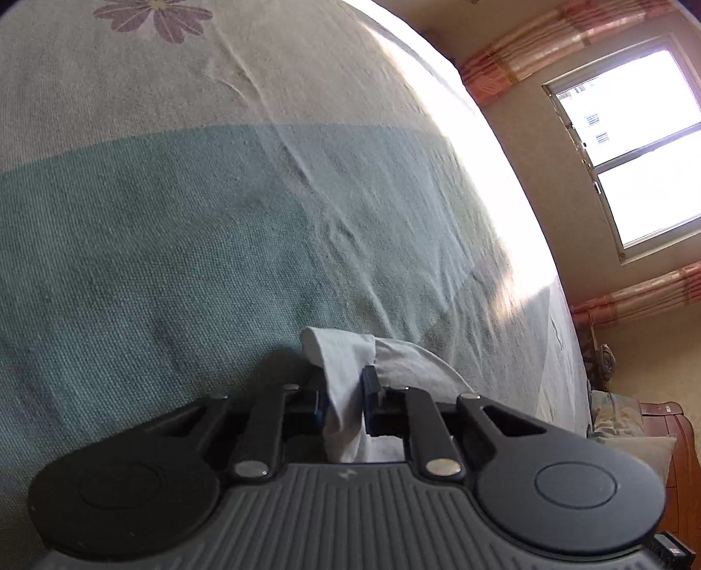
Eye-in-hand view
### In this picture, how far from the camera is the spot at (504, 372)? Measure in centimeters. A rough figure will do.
33

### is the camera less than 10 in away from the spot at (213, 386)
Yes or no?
yes

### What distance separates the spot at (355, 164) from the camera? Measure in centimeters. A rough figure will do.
24

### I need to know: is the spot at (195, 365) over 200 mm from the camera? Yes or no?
no

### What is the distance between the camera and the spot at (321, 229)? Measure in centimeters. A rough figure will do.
19

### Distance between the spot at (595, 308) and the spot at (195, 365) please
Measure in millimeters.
2572

